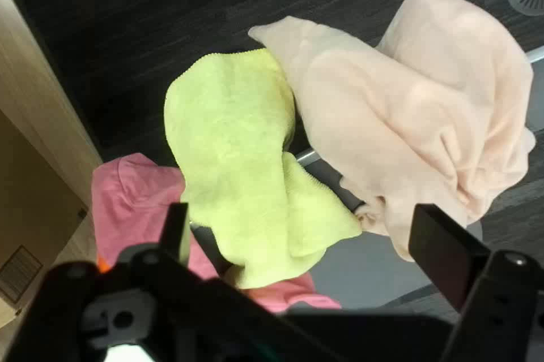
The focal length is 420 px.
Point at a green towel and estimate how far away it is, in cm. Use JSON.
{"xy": [275, 215], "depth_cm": 28.7}
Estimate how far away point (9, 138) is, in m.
0.61
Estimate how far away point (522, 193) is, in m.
1.53
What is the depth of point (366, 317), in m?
0.09
